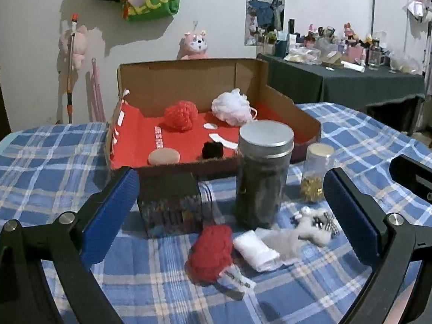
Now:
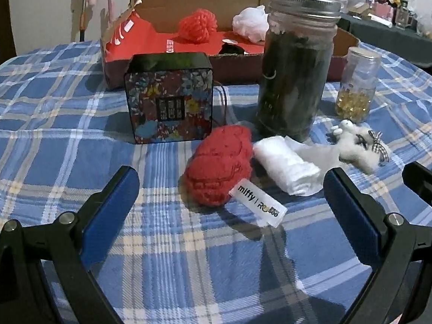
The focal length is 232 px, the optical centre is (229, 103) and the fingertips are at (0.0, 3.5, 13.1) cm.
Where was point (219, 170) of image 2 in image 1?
[211, 262]
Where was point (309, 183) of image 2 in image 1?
[273, 262]
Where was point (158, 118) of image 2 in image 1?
[163, 223]
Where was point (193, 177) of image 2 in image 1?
[195, 266]
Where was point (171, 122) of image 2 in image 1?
[174, 225]
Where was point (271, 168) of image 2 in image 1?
[245, 255]
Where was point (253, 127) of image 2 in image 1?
[233, 219]
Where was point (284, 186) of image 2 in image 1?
[254, 267]
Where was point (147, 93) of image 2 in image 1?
[155, 210]
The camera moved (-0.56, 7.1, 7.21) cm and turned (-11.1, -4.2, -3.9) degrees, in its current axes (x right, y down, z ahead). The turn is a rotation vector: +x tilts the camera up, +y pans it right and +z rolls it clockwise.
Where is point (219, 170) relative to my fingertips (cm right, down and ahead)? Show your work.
Same point in image 1: (211, 262)
Lens distortion: too large to triangulate
Depth ≈ 13.7 cm
Right of the camera = (x − centre x) × depth / focal length = (219 − 229) × 13.7 / 232 = -0.6 cm
Down from the camera = (y − centre y) × depth / focal length = (170 − 103) × 13.7 / 232 = 4.0 cm
From the fingertips = (right, down, depth) − fingertips = (-0.6, 4.0, 13.7) − (0.0, 3.5, 13.1) = (-0.6, 0.5, 0.6) cm
If I closed now, would that point be between the fingertips? yes
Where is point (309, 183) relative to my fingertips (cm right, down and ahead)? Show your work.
Same point in image 1: (273, 262)
Lens distortion: large, but it has little effect on this depth
Corrected for the turn = (273, 262) rotated by (11.1, 4.2, 3.9) degrees = (277, 208)
Disparity in x = 277 − 309 = -32 px
Pixels from centre = 277 − 229 = 48 px
Depth = (focal length × move right − pixels from centre × move ahead) / disparity = (232 × (-0.56) − 48 × 7.21) / (-32) = (-129.92 − 346.08) / (-32) = -476 / (-32) = 14.9 cm
Right of the camera ≈ 5.6 cm
Down from the camera ≈ 5.6 cm
From the fingertips = (right, down, depth) − fingertips = (5.6, 5.6, 14.9) − (0.0, 3.5, 13.1) = (5.6, 2.1, 1.8) cm
If I closed now, would that point be between the fingertips? no
